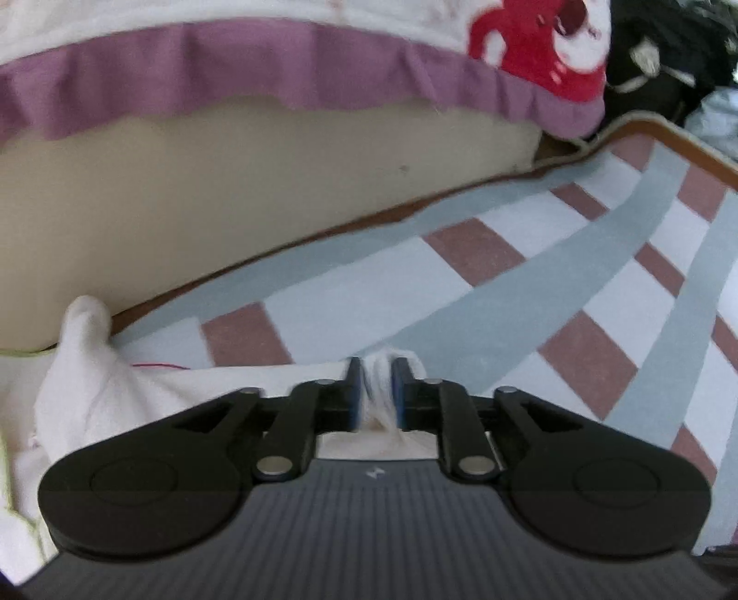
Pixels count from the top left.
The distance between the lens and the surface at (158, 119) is 6 in.
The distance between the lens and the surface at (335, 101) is 7 in.
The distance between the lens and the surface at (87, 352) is 6 in.
